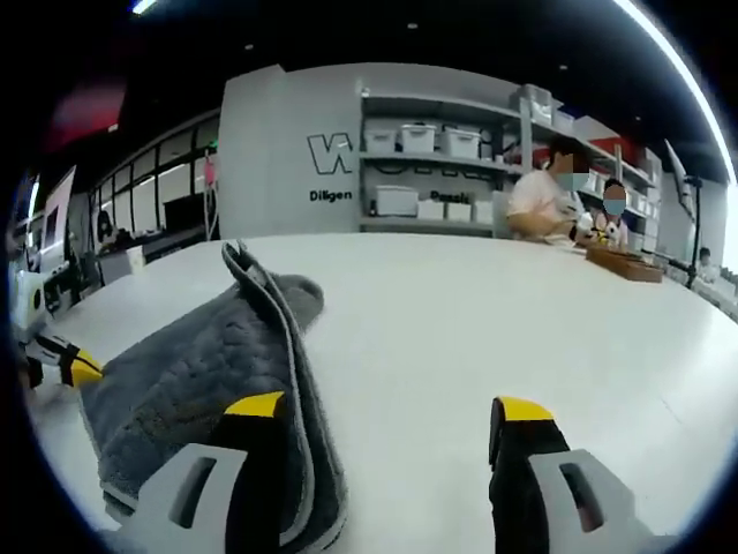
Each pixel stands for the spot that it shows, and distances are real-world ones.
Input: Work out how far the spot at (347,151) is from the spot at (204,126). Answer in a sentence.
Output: The 3D distance between the spot at (347,151) and the spot at (204,126) comes to 250 cm.
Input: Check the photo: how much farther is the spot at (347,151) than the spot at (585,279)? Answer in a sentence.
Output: The difference in camera distance, the spot at (347,151) minus the spot at (585,279), is 180 cm.
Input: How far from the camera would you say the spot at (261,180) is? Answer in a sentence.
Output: The estimated depth of the spot at (261,180) from the camera is 225 cm.
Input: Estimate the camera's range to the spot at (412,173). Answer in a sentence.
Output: The distance from the camera to the spot at (412,173) comes out to 237 cm.
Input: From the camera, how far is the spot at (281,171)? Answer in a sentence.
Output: The picture puts the spot at (281,171) at a depth of 227 cm.
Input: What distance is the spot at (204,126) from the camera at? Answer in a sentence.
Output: The distance between the lens and the spot at (204,126) is 230 cm.
